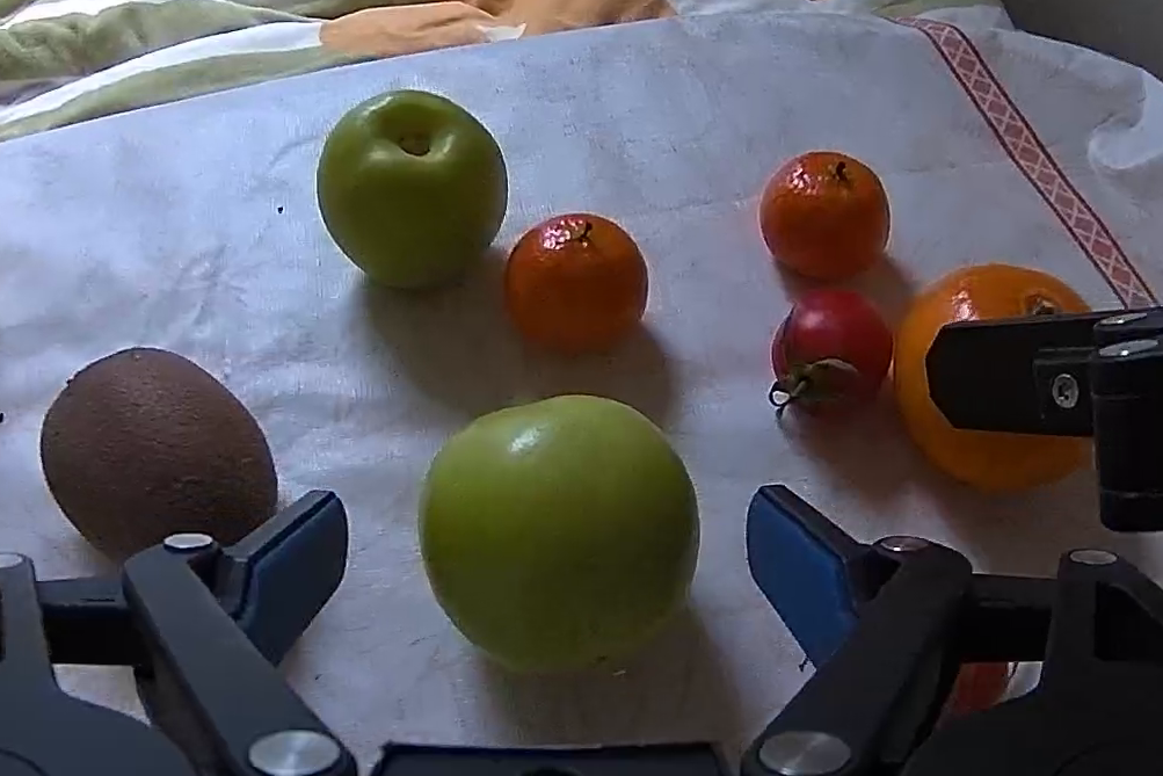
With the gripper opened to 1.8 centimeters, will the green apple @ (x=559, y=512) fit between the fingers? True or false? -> false
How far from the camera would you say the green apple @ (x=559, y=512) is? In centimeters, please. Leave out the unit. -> 12.3
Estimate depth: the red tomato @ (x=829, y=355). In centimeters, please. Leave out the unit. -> 20.3
